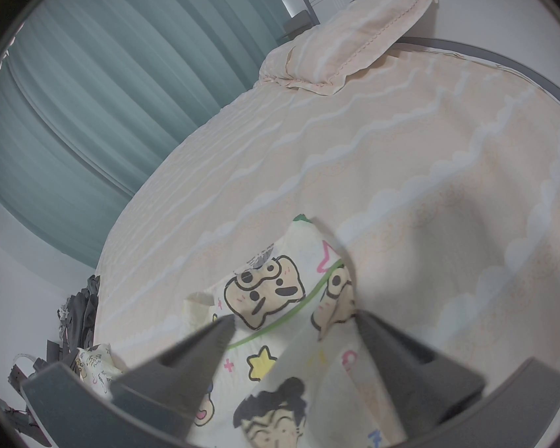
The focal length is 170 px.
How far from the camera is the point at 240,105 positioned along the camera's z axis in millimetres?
528

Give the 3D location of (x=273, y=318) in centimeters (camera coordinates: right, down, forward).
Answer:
(-0.4, 5.5, 9.1)

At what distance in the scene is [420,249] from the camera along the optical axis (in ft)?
0.24

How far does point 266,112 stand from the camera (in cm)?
32.1

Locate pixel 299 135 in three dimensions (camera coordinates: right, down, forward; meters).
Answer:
(0.023, -0.110, 0.198)

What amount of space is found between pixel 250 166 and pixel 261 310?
18.0cm

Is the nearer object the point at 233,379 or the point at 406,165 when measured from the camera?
the point at 233,379

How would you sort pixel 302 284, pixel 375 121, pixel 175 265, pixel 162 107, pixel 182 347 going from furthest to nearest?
pixel 162 107
pixel 175 265
pixel 375 121
pixel 302 284
pixel 182 347

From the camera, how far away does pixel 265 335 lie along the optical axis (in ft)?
0.29

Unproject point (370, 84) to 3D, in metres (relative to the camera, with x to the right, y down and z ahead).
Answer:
(0.135, -0.218, 0.197)

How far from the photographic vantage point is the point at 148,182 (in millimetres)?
809

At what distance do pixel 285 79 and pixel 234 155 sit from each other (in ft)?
1.09

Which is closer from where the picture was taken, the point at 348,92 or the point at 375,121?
the point at 375,121

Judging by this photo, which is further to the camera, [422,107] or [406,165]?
[422,107]

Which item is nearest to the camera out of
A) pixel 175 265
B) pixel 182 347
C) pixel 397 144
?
pixel 182 347

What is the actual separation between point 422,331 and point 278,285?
8.2 cm

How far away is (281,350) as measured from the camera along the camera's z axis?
0.08 m

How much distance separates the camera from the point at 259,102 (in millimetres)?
414

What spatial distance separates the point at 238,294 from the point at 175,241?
0.18 m

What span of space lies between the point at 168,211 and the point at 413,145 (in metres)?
0.41

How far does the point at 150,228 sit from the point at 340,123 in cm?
42.8

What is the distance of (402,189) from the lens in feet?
0.32

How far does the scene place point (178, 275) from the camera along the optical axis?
0.18 metres
